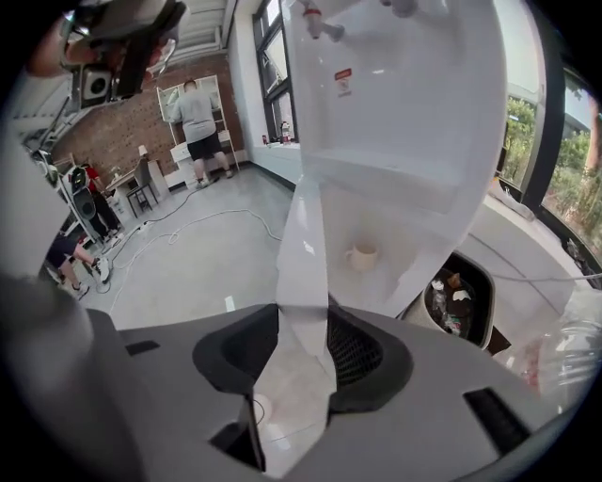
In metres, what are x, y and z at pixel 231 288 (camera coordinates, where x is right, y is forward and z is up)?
(-0.306, 0.552, -0.222)

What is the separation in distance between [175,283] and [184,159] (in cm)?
220.6

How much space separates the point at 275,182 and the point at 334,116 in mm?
1470

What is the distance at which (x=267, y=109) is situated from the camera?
5.285 ft

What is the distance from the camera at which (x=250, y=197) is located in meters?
1.27

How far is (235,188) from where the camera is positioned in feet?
5.10

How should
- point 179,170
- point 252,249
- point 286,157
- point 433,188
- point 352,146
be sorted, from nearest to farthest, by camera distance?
point 433,188 < point 352,146 < point 252,249 < point 286,157 < point 179,170

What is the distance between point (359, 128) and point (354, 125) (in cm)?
1.1

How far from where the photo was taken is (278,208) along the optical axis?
3.413ft

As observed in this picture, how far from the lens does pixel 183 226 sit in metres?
1.02

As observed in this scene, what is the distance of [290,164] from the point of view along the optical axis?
1.06 m

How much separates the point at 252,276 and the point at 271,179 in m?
1.37

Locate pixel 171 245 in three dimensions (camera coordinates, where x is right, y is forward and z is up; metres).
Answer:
(-0.969, 0.825, -0.063)

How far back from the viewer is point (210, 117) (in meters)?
1.43

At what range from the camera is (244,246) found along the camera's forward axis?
75.1 centimetres

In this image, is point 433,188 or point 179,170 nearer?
point 433,188

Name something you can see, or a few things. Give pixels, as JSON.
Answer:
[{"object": "cup", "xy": [362, 256]}]

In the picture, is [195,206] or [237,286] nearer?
[237,286]
